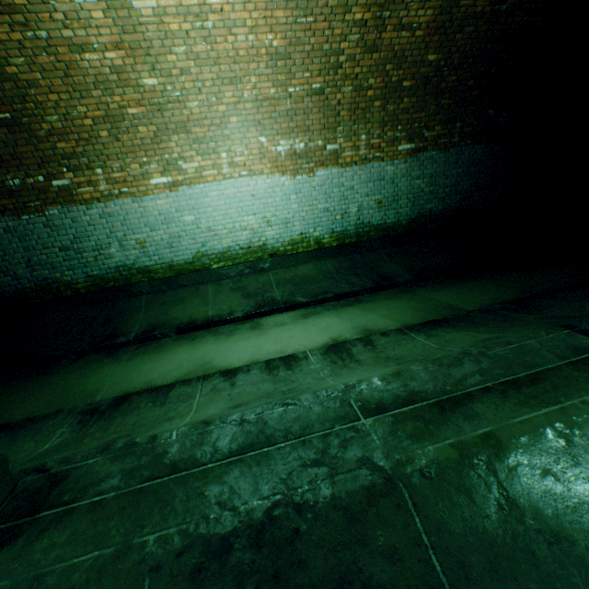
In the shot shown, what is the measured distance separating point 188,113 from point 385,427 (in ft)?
18.6

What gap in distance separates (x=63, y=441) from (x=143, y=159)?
4619mm

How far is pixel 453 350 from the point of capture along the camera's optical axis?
2.81m

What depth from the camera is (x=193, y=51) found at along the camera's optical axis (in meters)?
4.50

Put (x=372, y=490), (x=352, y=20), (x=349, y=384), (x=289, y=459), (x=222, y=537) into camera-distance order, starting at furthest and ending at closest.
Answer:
(x=352, y=20) → (x=349, y=384) → (x=289, y=459) → (x=372, y=490) → (x=222, y=537)

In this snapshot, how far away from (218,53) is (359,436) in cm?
564

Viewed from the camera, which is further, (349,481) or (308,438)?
(308,438)

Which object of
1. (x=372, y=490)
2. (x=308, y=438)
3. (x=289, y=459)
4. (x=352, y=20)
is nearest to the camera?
(x=372, y=490)

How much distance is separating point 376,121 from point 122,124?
184 inches

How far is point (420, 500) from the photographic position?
147 centimetres

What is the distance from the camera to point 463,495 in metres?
1.48

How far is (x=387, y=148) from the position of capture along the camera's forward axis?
617 cm

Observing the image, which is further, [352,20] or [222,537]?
[352,20]

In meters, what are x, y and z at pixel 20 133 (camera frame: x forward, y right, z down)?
(4.70, -4.37, -2.56)

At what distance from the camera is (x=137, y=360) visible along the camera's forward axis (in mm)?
4266

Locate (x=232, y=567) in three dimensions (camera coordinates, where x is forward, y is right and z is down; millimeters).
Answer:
(1318, -278, 1222)

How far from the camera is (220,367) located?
12.3ft

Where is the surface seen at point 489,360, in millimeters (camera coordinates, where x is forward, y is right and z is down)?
(2328, 1539, 520)

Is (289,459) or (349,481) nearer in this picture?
(349,481)

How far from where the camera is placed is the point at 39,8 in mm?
3684

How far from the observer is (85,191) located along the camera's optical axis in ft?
17.2

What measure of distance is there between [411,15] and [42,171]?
21.9 ft

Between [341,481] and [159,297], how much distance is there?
17.0 feet
